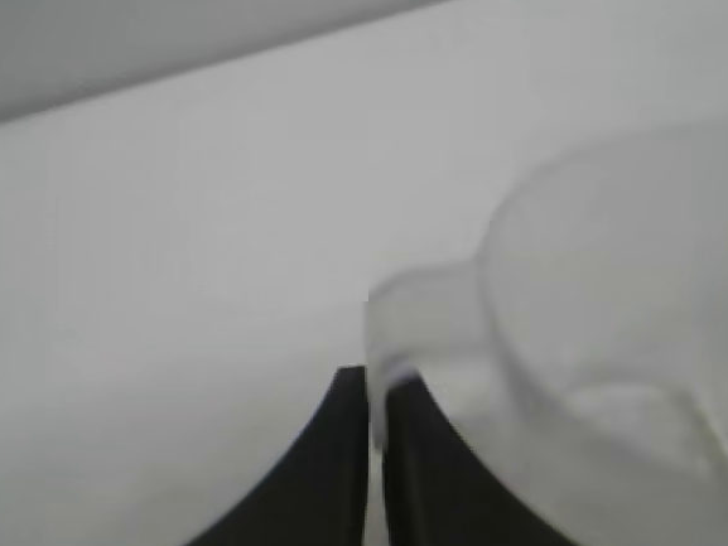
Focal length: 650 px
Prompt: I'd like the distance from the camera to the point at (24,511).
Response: I'd say 151 mm.

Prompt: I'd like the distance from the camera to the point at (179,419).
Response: I'd say 164 mm.

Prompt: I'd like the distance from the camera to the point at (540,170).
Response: I'd say 225 mm.

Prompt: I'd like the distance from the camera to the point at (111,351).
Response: I'd say 183 mm.

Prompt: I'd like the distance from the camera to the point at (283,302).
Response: I'd say 190 mm.

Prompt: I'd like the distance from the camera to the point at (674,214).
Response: I'd say 204 mm.

